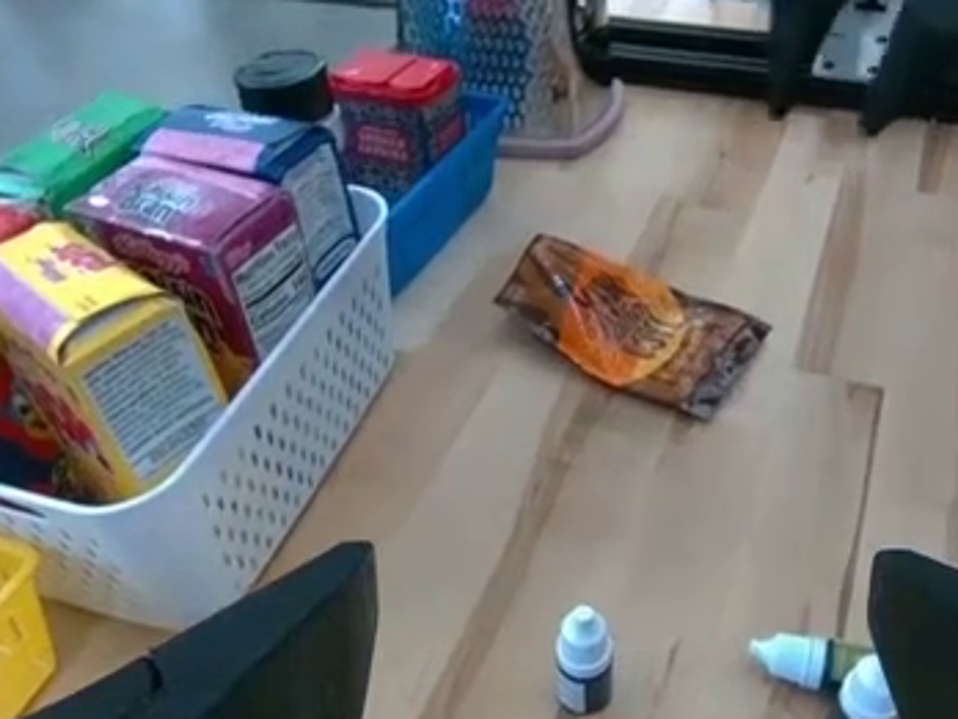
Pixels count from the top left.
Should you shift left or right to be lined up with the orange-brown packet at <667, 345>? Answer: right
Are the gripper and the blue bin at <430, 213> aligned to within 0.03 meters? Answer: Nope.
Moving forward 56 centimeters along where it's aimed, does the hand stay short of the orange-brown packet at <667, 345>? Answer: Nope.
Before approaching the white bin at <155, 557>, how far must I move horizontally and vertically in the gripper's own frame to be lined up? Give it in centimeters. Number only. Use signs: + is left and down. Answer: (14, 9)
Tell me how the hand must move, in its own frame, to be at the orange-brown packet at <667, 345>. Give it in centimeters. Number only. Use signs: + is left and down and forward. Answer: (-5, 5, 32)
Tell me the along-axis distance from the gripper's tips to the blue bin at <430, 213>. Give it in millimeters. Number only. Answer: 394
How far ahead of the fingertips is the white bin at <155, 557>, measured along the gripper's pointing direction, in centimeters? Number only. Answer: 17
